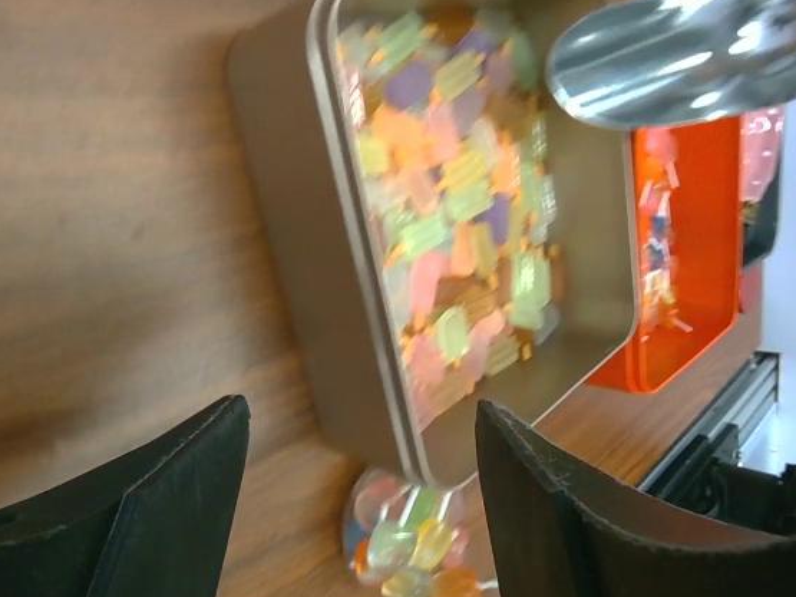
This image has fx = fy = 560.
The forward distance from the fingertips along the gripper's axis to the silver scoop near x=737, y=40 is 15.3 centimetres.
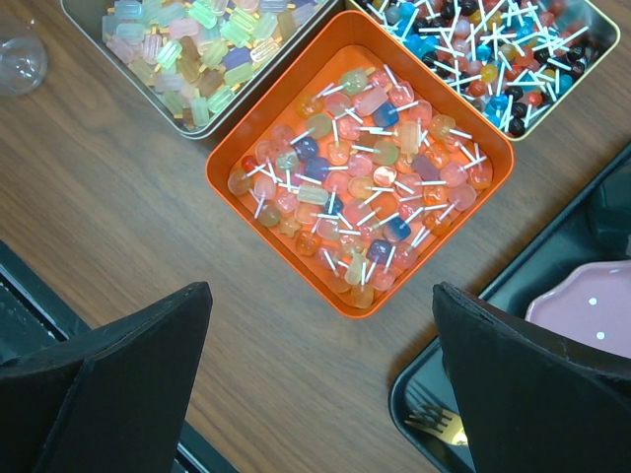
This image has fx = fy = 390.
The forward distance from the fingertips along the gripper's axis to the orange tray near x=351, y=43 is 27.9 centimetres.
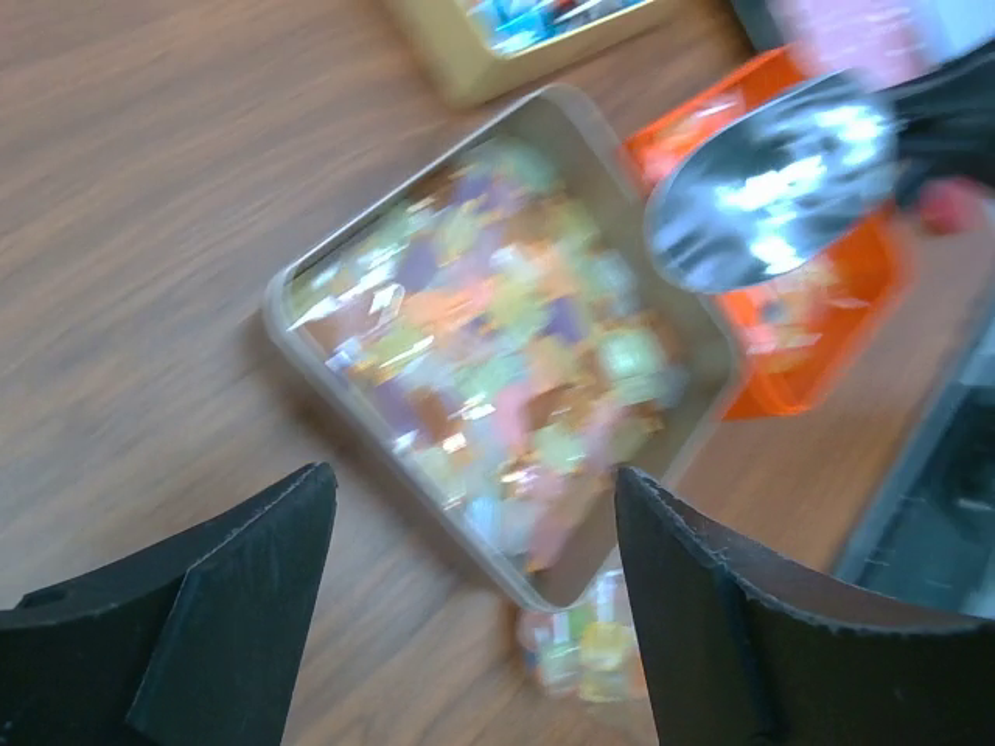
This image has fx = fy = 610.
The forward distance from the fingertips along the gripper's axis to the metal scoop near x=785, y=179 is 11.3 centimetres.
